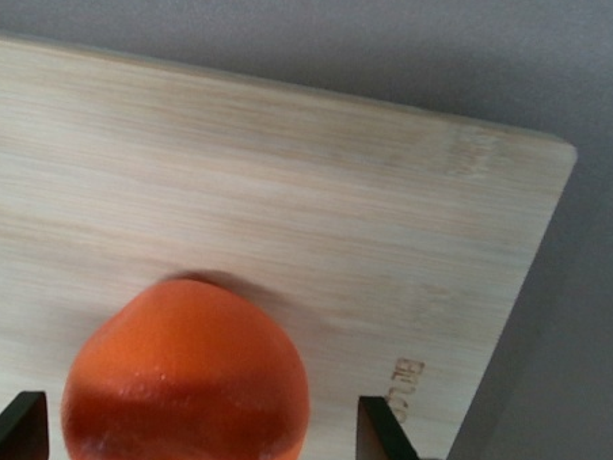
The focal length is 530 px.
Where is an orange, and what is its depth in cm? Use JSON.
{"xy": [187, 406], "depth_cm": 13.7}
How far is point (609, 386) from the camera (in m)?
0.20
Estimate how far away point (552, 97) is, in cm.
16.5
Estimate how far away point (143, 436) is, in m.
0.14
